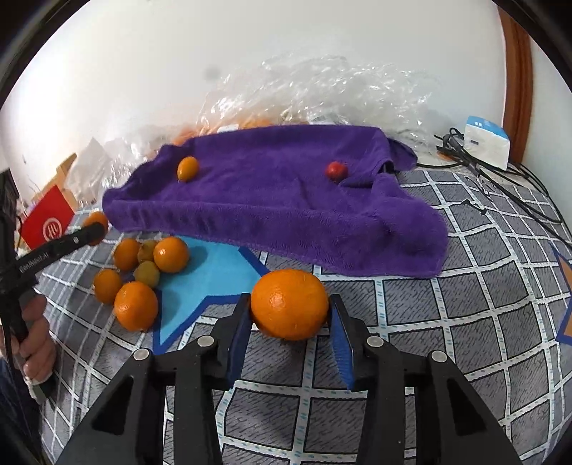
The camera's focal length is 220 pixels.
In the OpenGL convention, where the camera looks down the negative z axis, which object has a z value nearer to zero, the big orange at (289, 300) or the tangerine at (171, 254)? the big orange
Looking at a see-through print of this image from behind, is the tangerine at (171, 254) to the right or left of the big orange at (289, 300)? right
If the picture were rotated 90 degrees to the right, would the tangerine at (171, 254) sit below or above the big orange at (289, 300)? above
